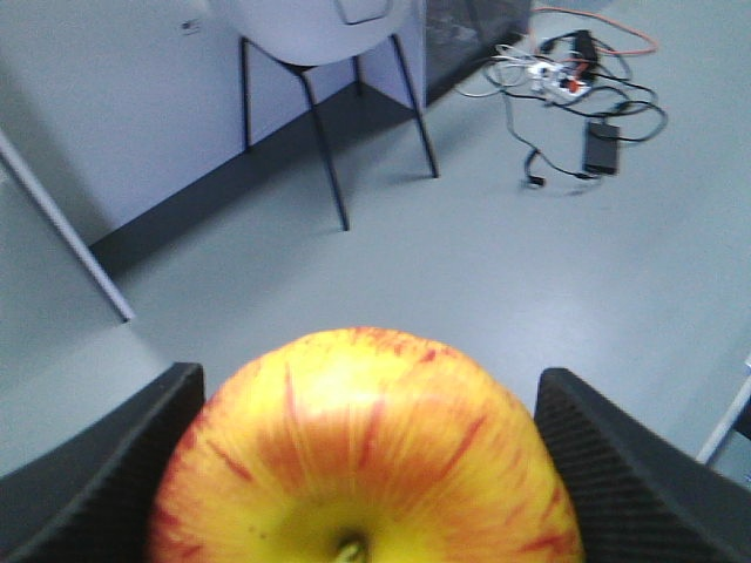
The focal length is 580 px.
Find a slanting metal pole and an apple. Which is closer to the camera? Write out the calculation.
Slanting metal pole: at (21, 173), depth ~ 112.8 cm
Apple: at (364, 445), depth ~ 9.0 cm
Comparison: 9.0 < 112.8
Answer: apple
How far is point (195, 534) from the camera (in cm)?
9.0
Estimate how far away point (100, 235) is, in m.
1.733
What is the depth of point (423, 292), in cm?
155.5
